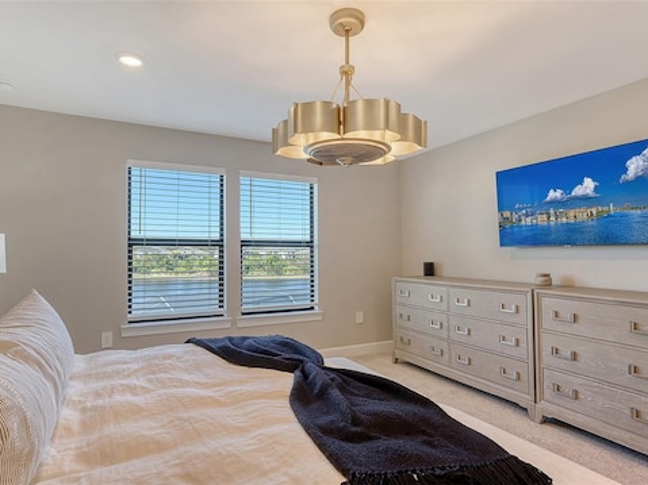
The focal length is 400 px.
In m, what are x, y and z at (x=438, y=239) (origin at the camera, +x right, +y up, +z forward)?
(1.27, 0.03, 4.40)

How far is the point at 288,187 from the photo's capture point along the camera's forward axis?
14.1 feet

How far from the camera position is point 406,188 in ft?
15.9

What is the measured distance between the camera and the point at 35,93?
2927mm

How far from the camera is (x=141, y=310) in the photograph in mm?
3618

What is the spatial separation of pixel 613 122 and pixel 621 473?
7.57 feet

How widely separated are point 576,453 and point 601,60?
2409 mm

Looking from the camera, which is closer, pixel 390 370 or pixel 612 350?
pixel 612 350

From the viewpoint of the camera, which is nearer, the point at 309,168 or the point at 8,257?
the point at 8,257

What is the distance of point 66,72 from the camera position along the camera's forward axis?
2.58 metres

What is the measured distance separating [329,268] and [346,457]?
3370 mm

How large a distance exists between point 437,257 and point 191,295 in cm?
262

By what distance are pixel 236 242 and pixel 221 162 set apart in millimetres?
801

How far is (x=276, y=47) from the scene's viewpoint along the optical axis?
228 cm

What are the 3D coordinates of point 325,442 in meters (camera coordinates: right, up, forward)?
(0.00, -0.59, 1.16)

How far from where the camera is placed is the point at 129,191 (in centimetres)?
358

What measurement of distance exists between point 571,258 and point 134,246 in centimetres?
372

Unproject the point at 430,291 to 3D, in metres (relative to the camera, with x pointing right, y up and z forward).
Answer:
(1.02, -0.47, 3.80)

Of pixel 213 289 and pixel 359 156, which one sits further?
pixel 213 289

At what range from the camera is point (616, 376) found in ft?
7.87

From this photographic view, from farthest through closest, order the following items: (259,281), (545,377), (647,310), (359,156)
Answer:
1. (259,281)
2. (545,377)
3. (647,310)
4. (359,156)

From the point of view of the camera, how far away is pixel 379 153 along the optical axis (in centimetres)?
188

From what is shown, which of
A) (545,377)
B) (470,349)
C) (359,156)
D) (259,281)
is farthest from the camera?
(259,281)
